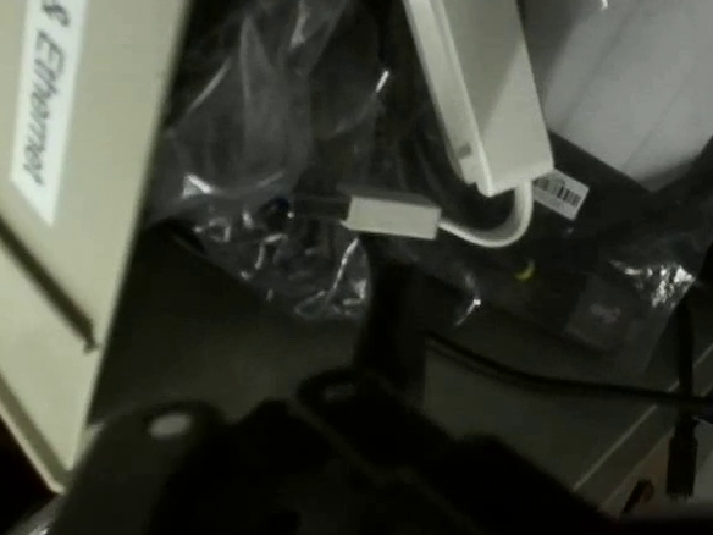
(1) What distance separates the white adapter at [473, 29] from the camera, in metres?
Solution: 0.187
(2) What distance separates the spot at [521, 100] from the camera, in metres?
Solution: 0.199
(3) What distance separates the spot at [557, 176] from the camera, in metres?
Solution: 0.232
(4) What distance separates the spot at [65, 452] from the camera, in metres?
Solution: 0.201
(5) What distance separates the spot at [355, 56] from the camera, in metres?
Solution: 0.192
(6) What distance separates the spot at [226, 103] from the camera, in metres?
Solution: 0.148
